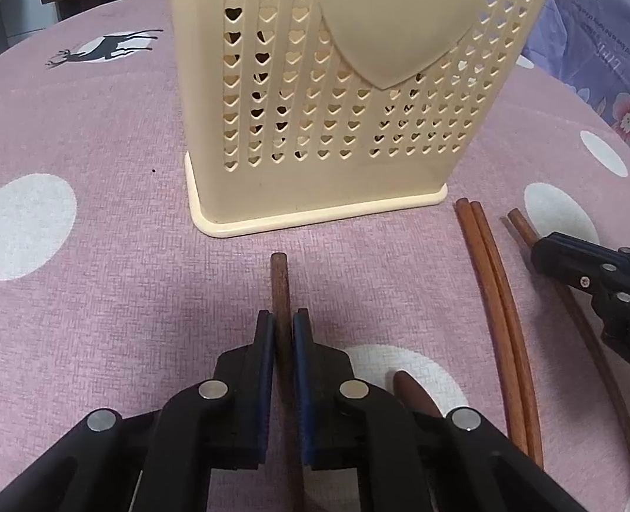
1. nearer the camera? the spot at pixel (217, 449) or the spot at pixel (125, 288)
the spot at pixel (217, 449)
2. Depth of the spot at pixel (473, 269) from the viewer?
16.3 cm
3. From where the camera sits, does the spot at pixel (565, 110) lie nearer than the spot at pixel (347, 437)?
no
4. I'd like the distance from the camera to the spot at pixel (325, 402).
7.8 cm
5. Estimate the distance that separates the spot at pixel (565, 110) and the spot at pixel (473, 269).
30.4 cm
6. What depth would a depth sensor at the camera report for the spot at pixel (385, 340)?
13.6 cm
